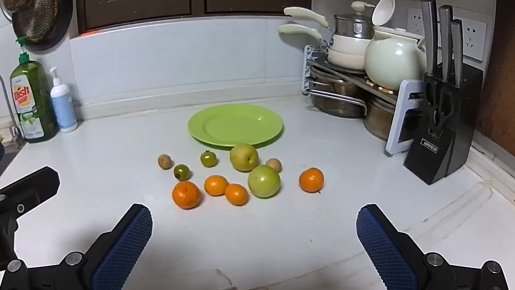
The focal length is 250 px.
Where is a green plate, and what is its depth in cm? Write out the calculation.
Location: (220, 125)
Endpoints: (188, 125), (282, 125)
Span in pixels = 282 - 188 = 94 px
Actual span: about 22.1 cm
Distance = focal length * actual span / span in pixels = 250 * 22.1 / 94 = 58.8 cm
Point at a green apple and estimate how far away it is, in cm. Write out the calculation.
Location: (243, 156)
Endpoints: (230, 157), (258, 157)
Span in pixels = 258 - 230 = 28 px
Actual span: about 4.9 cm
Distance = focal length * actual span / span in pixels = 250 * 4.9 / 28 = 43.8 cm
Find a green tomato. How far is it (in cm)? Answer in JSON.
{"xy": [207, 158], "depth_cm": 44.7}
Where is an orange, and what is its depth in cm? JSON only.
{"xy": [187, 195], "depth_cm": 34.4}
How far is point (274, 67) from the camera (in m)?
0.773
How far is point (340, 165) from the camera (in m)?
0.465
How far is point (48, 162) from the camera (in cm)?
43.3
